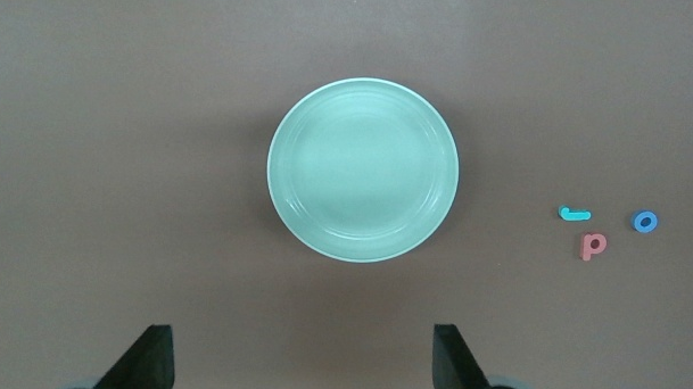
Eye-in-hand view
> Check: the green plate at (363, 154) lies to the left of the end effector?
no
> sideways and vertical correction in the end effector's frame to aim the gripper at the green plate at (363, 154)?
right: 4.3 cm, up: 4.9 cm
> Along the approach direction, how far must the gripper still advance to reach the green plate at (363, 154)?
31.6 cm
